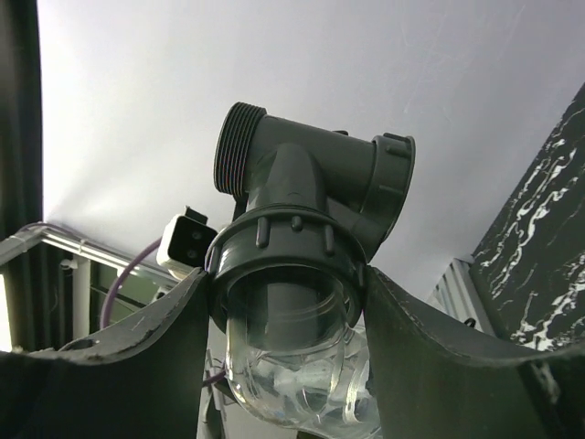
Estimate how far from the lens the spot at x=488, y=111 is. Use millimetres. It's about 578 mm away.
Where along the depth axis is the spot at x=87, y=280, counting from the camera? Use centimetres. Around 298.2 cm.
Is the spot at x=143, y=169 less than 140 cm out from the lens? Yes
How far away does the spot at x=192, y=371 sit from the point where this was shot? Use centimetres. The depth is 9.6 cm.
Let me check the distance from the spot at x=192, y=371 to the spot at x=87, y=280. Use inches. ~133.5 in
